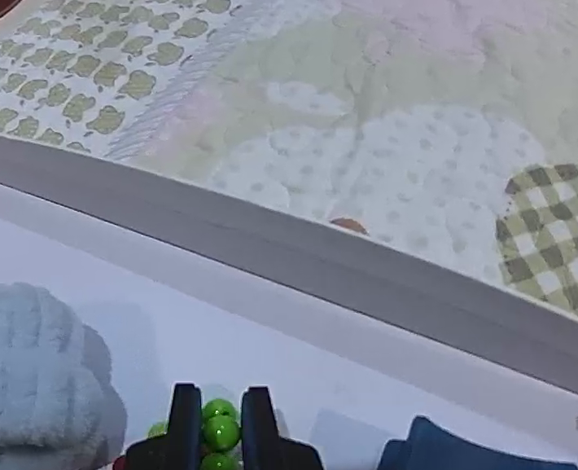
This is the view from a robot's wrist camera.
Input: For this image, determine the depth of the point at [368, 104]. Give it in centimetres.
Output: 21 centimetres from the camera.
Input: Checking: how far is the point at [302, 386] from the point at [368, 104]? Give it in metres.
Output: Approximately 0.13 metres.
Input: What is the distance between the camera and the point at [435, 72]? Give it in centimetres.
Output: It's roughly 22 centimetres from the lens.
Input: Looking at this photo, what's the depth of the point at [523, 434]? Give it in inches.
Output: Looks like 5 inches.
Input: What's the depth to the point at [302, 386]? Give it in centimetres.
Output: About 14 centimetres.
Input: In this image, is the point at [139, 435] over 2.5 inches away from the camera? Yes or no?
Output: yes
